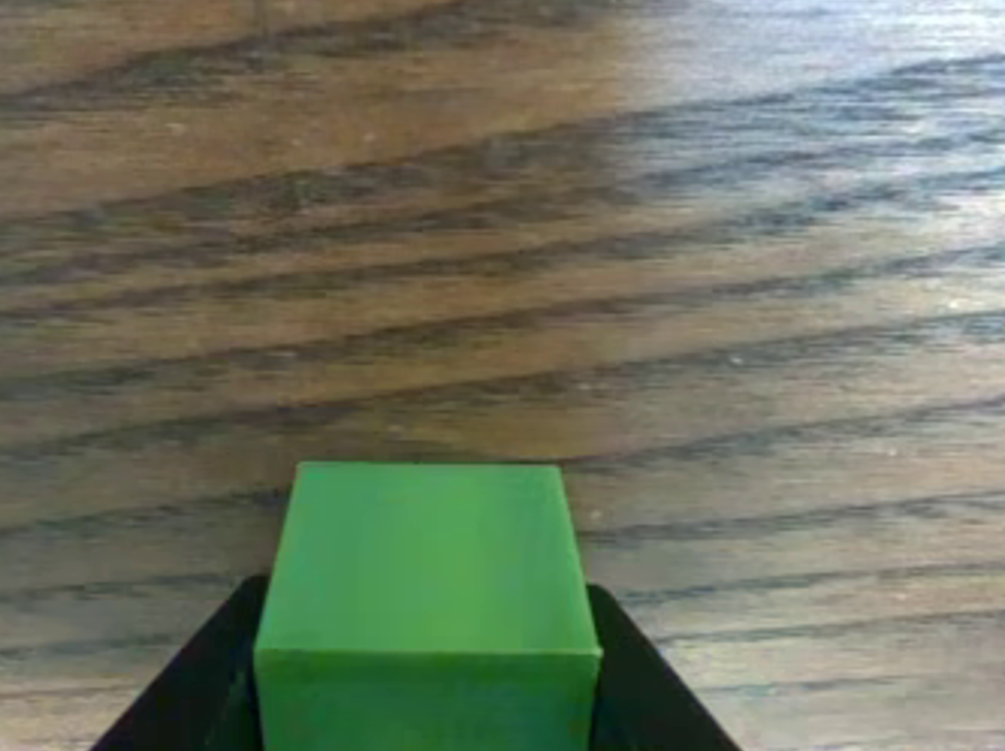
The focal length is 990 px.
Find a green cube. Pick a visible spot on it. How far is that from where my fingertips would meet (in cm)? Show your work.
Where the fingertips would meet: at (420, 636), depth ≈ 9.9 cm
Green cube: at (427, 649), depth ≈ 7.5 cm
Ahead = object depth - fingertip depth = 7.5 - 9.9 = -2.4 cm
Right of the fingertips ≈ 0.0 cm
Down from the fingertips ≈ -0.6 cm
Distance = sqrt(ahead^2 + right^2 + down^2) = sqrt((-2.4)^2 + 0.0^2 + (-0.6)^2) = 2.5 cm
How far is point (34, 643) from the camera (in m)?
0.107
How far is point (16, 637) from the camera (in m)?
0.106
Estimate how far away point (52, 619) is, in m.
0.105
